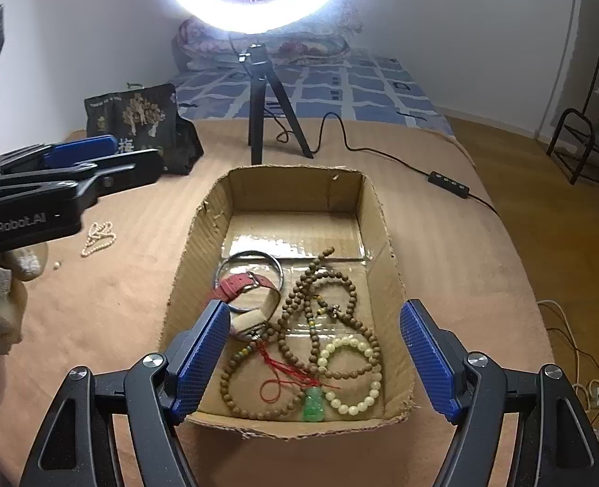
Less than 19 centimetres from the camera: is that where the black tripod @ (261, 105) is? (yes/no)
no
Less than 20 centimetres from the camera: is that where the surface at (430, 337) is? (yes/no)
yes
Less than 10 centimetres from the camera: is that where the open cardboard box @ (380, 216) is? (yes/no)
no
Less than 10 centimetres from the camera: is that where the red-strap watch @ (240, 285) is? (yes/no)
no
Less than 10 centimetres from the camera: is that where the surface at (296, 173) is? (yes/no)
no
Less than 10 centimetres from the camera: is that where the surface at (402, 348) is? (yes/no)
no
